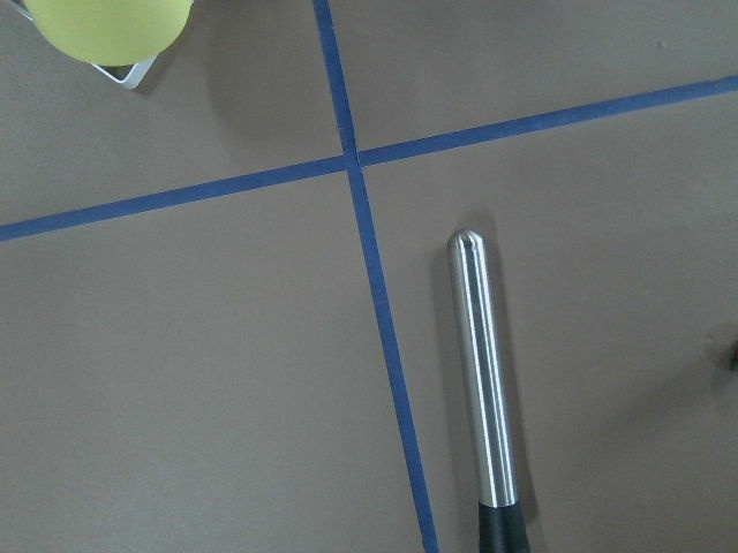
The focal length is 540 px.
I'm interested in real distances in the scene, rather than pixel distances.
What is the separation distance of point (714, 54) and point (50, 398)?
1.589ft

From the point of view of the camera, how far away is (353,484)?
1.173ft

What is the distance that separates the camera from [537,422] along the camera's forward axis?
1.162 feet

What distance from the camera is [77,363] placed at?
0.353 metres

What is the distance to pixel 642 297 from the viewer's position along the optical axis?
348mm

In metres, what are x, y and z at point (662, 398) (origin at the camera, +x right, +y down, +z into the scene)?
(0.193, 0.078, 0.353)

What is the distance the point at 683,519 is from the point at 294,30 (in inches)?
16.14

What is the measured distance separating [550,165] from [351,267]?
0.144 metres

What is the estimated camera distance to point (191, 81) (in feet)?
1.117

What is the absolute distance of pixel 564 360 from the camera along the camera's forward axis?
35.1cm

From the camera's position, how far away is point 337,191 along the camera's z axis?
34.5 cm

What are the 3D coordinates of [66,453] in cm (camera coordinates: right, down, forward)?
(-20.3, 11.6, 35.7)

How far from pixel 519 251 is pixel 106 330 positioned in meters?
0.274

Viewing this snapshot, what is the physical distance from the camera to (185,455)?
14.06 inches

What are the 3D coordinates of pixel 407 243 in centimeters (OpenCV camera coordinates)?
(2.5, -2.3, 34.7)

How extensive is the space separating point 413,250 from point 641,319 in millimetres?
156

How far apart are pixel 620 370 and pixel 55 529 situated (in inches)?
15.47

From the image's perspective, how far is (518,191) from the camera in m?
0.344
